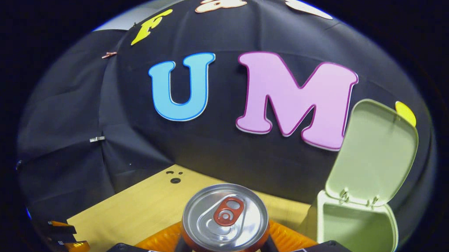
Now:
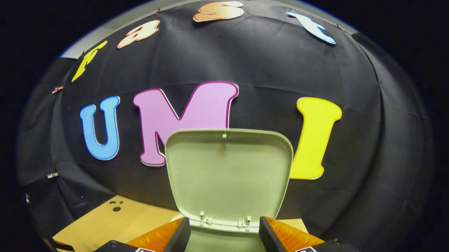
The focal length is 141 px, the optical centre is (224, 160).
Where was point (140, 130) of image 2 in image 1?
[244, 91]
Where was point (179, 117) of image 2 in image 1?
[299, 86]
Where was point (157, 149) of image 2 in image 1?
[264, 115]
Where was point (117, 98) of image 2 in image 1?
[212, 54]
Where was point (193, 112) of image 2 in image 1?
[315, 85]
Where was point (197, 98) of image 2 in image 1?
[320, 73]
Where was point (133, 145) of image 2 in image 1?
[229, 108]
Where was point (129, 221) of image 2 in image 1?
[190, 195]
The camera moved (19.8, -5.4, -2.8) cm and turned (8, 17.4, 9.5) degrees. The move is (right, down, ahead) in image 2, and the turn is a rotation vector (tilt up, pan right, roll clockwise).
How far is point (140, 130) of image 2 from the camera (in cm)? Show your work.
Match in image 1: (244, 91)
Lens distortion: too large to triangulate
Estimated depth ≈ 41.4 cm
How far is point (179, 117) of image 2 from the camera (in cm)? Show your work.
Match in image 1: (299, 86)
Lens distortion: too large to triangulate
Estimated depth ≈ 38.1 cm
